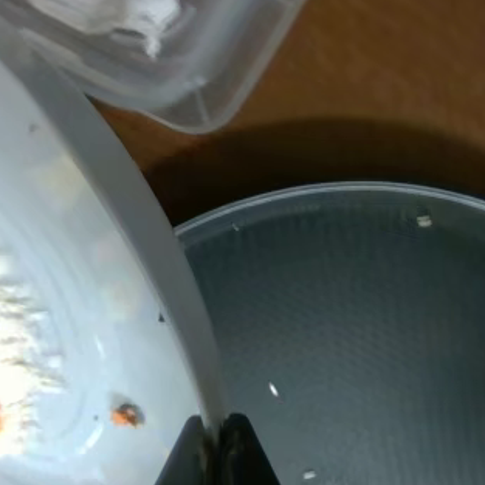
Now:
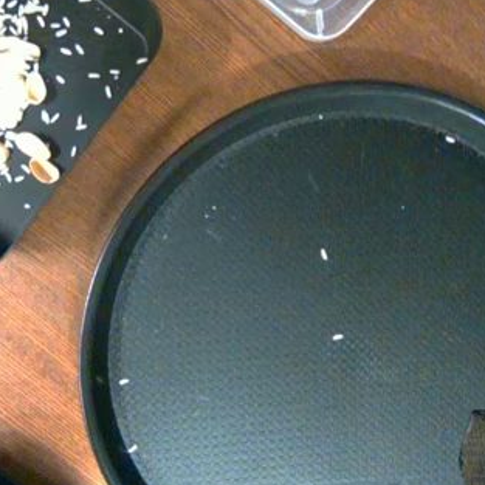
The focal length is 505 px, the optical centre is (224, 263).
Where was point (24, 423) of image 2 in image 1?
out of view
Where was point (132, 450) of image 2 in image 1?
out of view
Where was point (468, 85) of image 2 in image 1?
[436, 137]
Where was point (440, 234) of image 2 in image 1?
[423, 340]
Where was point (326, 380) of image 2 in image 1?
out of view
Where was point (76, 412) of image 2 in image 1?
out of view
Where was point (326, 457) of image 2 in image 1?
out of view
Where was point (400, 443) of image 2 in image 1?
out of view
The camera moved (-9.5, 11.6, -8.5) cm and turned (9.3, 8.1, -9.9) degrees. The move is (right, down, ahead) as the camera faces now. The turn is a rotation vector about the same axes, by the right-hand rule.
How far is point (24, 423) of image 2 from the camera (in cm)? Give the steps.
In image 1: out of view, so can't triangulate
Depth by eye ≈ 33.7 cm
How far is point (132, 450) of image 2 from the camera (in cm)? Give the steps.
In image 1: out of view, so can't triangulate
Depth by eye ≈ 34.2 cm
